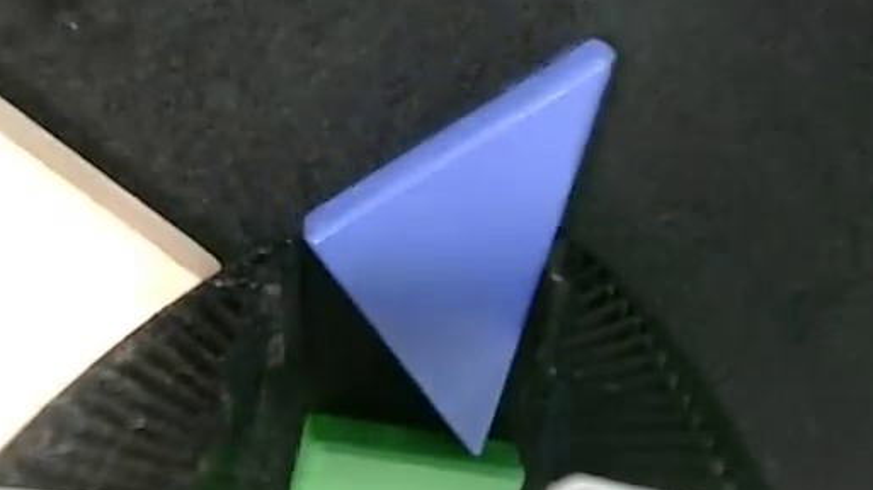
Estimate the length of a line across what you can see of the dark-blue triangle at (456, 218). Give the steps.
Physical span ≈ 3.0 cm
Edges: (355, 185), (549, 250)
Span in the image = √((549 - 355)² + (250 - 185)²) = 205 px
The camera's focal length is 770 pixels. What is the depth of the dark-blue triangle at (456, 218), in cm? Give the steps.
Depth = focal length × physical span / span in the image = 770 × 3.0 / 205 = 11.3 cm
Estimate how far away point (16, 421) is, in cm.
12.6
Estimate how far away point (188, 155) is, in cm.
11.0
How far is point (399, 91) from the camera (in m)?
0.11
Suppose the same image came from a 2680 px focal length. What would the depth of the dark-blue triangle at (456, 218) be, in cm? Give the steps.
Depth = focal length × physical span / span in the image = 2680 × 3.0 / 205 = 39.2 cm
